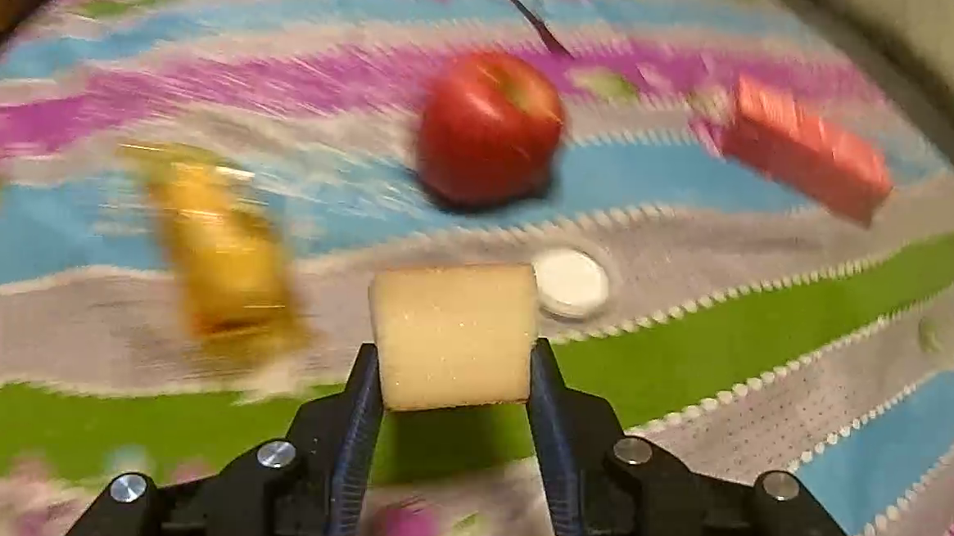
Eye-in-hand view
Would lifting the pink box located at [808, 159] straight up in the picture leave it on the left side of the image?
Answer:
no
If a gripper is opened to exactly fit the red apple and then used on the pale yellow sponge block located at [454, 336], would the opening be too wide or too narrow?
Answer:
too wide
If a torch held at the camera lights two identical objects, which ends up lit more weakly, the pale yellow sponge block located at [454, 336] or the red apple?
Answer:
the red apple
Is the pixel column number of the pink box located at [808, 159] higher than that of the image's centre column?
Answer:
yes
